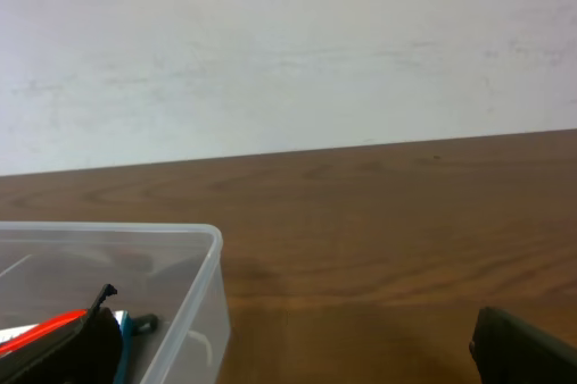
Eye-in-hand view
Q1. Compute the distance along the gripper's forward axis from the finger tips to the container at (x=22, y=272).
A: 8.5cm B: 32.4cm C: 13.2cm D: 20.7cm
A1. D

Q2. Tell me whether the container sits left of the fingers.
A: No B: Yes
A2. B

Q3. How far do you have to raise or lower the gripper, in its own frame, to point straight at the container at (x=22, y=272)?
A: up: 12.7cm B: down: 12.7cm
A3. B

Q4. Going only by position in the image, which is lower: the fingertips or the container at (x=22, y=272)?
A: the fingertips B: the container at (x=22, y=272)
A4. A

